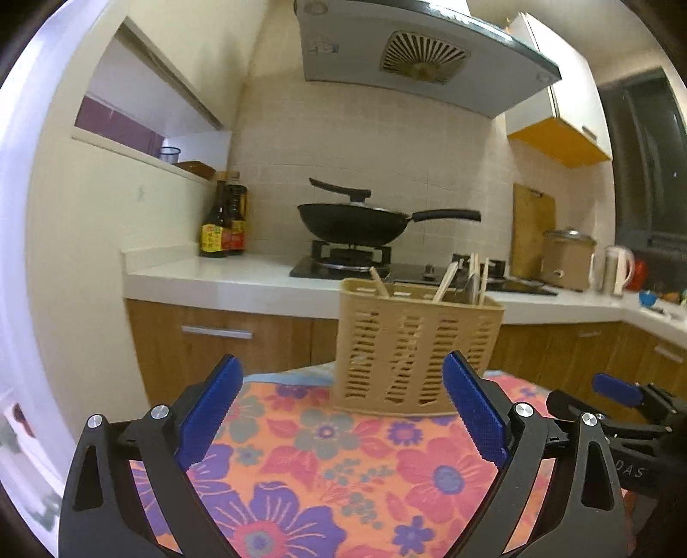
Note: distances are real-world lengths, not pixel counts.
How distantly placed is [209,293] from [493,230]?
1.142 meters

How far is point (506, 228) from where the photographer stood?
105.2cm

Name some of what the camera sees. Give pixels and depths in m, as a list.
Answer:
- white kitchen counter (215, 279): 0.418 m
- beige slotted utensil basket (412, 344): 0.261 m
- black wok (352, 223): 0.618 m
- floral cloth (344, 451): 0.222 m

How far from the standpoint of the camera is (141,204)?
0.428 meters

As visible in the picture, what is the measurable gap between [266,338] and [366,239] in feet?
1.170

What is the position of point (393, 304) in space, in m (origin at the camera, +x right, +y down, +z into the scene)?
(0.048, 0.019, 0.251)

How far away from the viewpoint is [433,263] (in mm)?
1052

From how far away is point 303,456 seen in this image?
0.208 metres

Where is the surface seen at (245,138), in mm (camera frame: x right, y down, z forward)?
(-394, -589, 897)

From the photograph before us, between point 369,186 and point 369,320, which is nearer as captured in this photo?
point 369,320

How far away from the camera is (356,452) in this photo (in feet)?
0.725

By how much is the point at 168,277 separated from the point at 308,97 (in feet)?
3.012

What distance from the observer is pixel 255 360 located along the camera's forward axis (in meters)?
0.458

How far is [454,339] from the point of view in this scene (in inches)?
10.17

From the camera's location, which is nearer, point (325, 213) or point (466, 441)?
point (466, 441)

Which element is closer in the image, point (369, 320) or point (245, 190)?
point (369, 320)

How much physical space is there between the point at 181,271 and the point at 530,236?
4.502 ft

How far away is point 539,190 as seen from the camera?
1028 mm
